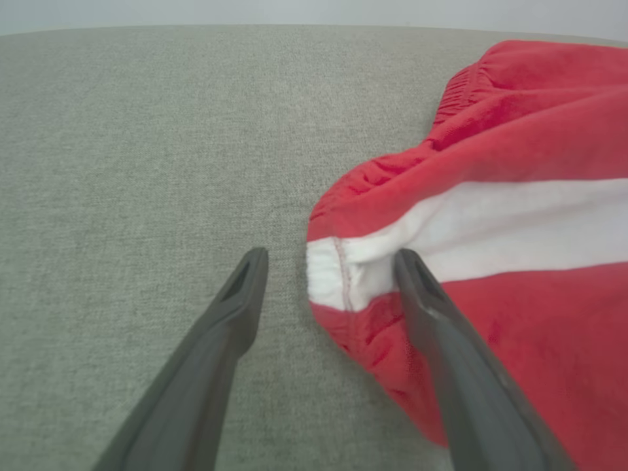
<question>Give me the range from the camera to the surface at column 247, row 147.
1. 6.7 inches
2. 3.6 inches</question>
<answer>1</answer>
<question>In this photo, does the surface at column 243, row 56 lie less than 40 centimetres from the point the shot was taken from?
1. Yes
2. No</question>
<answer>1</answer>
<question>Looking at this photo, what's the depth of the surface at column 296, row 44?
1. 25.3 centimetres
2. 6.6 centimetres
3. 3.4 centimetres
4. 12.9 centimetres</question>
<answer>1</answer>
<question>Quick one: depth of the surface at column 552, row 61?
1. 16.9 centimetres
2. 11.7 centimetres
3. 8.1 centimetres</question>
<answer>1</answer>
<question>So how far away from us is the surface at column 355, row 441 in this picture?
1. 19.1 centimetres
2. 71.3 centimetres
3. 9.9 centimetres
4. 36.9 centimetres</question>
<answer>3</answer>
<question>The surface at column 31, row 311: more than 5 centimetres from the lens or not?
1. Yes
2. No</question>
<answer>1</answer>
